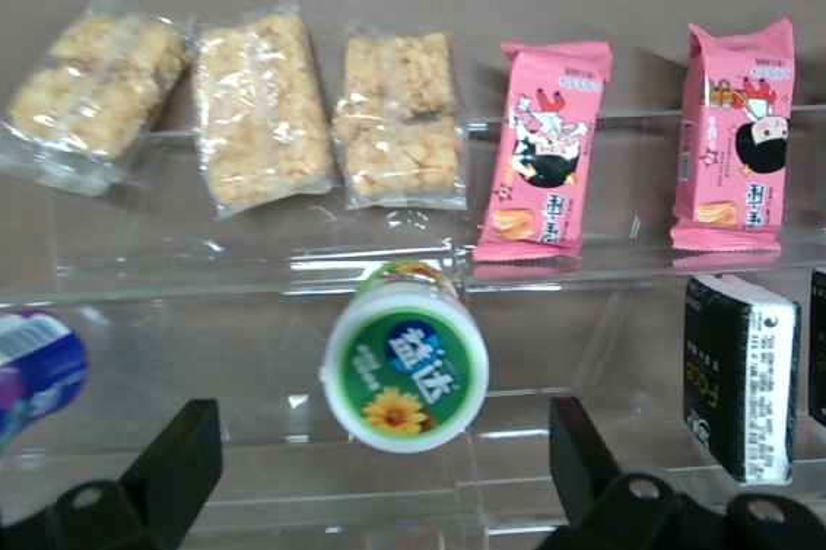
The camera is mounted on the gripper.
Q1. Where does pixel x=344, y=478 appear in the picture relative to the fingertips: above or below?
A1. Pixel x=344, y=478 appears below the fingertips in the picture.

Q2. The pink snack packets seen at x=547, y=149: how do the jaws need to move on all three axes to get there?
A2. 71 millimetres right, 67 millimetres up and 141 millimetres forward to reach the pink snack packets seen at x=547, y=149.

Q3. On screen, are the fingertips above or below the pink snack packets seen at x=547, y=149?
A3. The fingertips appear below the pink snack packets seen at x=547, y=149 in the photo.

